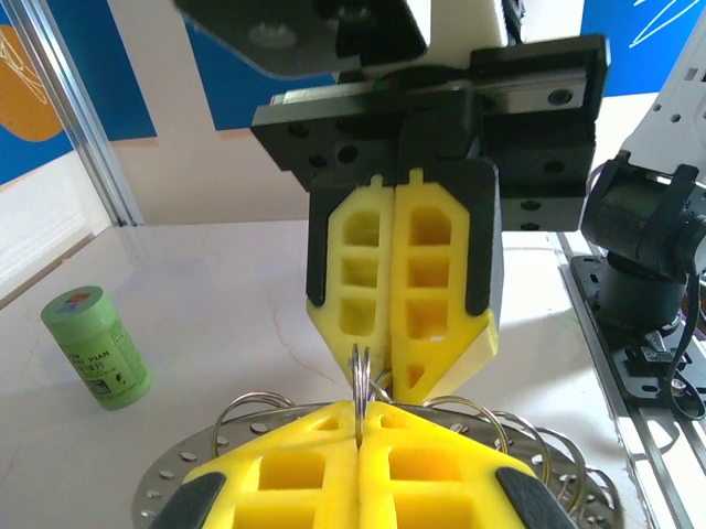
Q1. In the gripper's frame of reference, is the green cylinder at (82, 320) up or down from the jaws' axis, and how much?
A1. Down 11.9 cm.

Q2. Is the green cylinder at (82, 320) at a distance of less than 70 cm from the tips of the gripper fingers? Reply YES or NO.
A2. YES.

